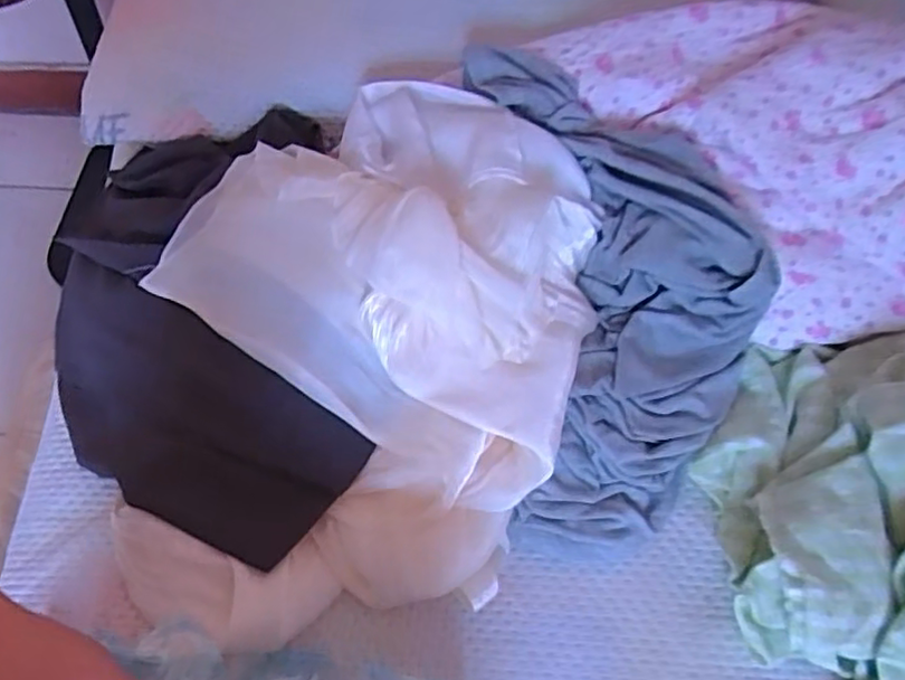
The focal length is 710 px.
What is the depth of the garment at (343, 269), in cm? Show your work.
Opposite edges: (222, 177), (550, 474)
Actual span ≈ 38.1 cm
Apparent span = √((550 − 222)² + (474 − 177)²) = 442 px
Depth = focal length × actual span ÷ apparent span = 710 × 38.1 ÷ 442 = 61.2 cm
